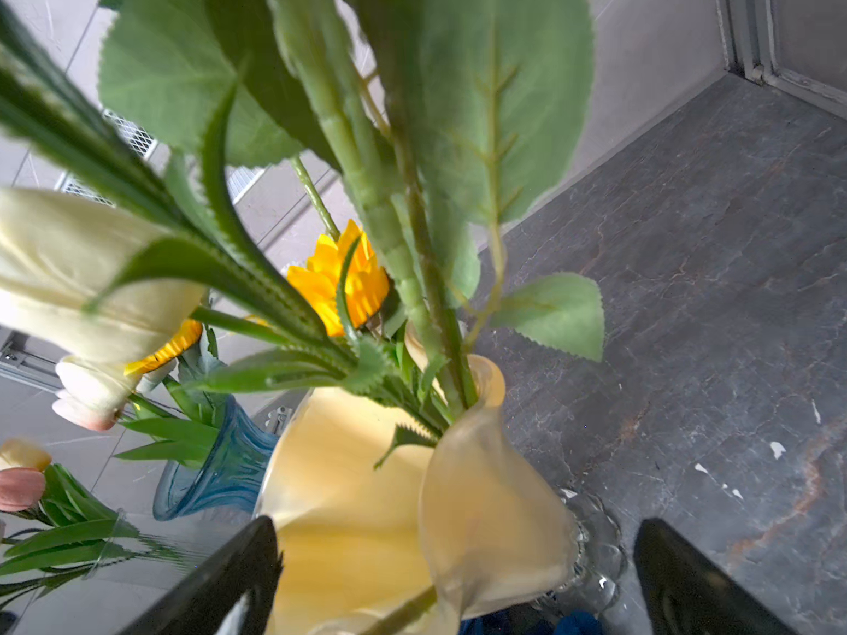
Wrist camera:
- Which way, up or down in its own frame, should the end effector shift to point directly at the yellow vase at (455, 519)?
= down
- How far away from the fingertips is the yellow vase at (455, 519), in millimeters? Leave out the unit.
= 34
